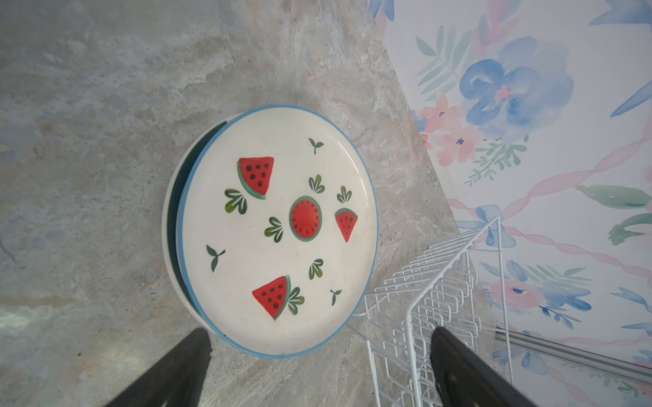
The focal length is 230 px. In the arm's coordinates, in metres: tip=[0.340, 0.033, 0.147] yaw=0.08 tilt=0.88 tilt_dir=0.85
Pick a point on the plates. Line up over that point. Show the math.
Plates: at (278, 229)
Going straight down, the gripper lands at: (226, 292)
Error right in the picture ≈ 0.044 m
Error up in the picture ≈ 0.045 m
Picture right, in the arm's axes = (cos(yaw), sin(yaw)) = (cos(0.08), sin(0.08)) = (0.997, 0.080)
Picture up, in the arm's axes = (-sin(yaw), cos(yaw)) = (-0.080, 0.997)
Move = error right * picture right + error up * picture up = 0.044 * (0.997, 0.080) + 0.045 * (-0.080, 0.997) = (0.040, 0.048) m
Target = tip + move = (0.340, 0.033) + (0.040, 0.048) = (0.380, 0.081) m
Length of the move = sqrt(0.040^2 + 0.048^2) = 0.062 m
Already lined up (within 0.02 m)? 0.062 >= 0.02, so no
